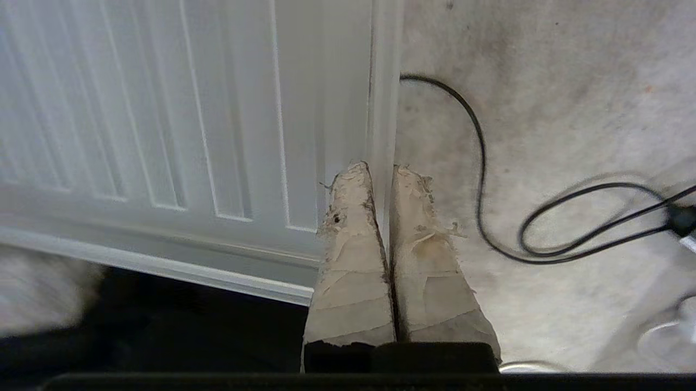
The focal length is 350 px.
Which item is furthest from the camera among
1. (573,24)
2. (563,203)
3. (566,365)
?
(566,365)

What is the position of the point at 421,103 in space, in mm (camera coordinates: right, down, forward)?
(86, -113, 420)

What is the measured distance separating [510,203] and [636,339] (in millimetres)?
361

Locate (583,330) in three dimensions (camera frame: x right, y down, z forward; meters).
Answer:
(0.381, 0.216, 0.565)

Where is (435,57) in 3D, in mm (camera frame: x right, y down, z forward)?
(98, -161, 398)

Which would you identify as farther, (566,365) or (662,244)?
(566,365)

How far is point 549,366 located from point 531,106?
47.0 cm

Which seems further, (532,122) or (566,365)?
(566,365)

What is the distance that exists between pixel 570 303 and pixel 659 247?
143 millimetres

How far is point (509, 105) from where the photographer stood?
1.366 feet

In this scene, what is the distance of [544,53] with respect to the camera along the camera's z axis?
392 mm

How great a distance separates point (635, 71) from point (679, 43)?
0.047 m

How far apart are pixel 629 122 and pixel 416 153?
0.259 meters

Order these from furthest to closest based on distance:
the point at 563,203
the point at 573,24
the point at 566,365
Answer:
the point at 566,365
the point at 563,203
the point at 573,24

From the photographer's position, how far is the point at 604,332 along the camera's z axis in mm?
566

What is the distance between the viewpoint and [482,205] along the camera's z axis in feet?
1.546

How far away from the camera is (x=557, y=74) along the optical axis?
0.400 meters

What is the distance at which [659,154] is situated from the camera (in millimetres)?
436

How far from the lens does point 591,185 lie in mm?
455

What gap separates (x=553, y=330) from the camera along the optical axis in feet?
1.857

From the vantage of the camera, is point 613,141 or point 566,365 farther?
point 566,365

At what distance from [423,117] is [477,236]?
189mm

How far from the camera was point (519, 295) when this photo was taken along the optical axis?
531 millimetres
